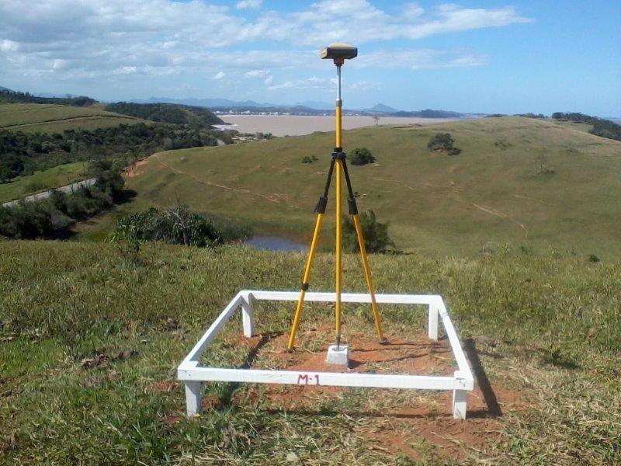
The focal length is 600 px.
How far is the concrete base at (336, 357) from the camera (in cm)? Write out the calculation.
Edge pixels: (326, 355), (348, 355)
Real size ≈ 15.6 cm
Size in the image = 348 - 326 = 22 px
Distance = focal length * real size / size in the image = 600 * 15.6 / 22 = 425.5 cm
